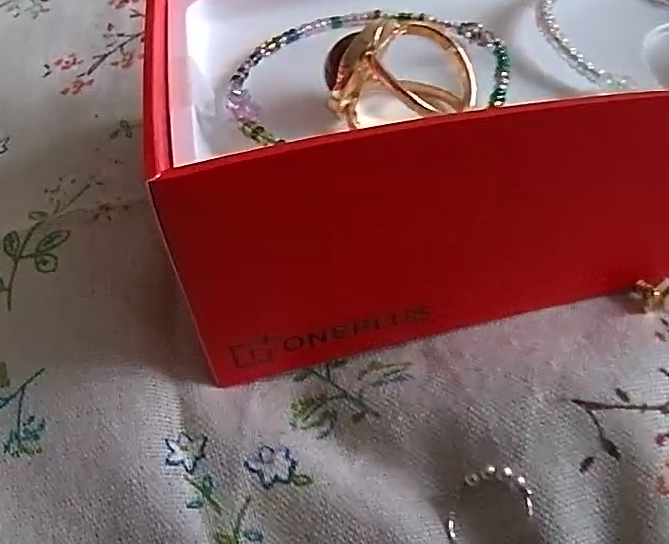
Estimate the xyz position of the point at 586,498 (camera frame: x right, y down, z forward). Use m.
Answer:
(0.047, 0.042, 0.126)

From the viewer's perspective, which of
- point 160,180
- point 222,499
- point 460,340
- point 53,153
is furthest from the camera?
point 53,153

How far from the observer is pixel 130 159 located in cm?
19.4

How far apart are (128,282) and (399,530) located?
0.275ft

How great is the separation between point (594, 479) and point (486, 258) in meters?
0.048

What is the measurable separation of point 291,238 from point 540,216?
0.047 m

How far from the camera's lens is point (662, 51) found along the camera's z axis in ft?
0.548

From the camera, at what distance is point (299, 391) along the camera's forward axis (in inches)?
5.87

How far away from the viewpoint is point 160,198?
11.3cm

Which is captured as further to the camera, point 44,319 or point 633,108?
point 44,319

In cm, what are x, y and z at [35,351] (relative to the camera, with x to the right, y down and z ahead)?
(-6.9, 1.5, 15.6)

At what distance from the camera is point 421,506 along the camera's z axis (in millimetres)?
129

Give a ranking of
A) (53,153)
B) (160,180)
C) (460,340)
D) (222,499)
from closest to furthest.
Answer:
(160,180), (222,499), (460,340), (53,153)

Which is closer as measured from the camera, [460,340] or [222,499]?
[222,499]

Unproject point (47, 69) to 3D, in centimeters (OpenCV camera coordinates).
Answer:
(-9.9, -7.0, 22.8)

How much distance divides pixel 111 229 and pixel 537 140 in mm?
106

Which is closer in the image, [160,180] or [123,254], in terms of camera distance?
[160,180]

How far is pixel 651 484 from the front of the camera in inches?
4.94

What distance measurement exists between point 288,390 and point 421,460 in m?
0.032

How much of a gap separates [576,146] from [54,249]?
0.124 meters

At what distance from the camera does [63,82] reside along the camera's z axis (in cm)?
22.2

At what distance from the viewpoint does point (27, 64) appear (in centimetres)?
23.2

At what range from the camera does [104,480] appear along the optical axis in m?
0.135
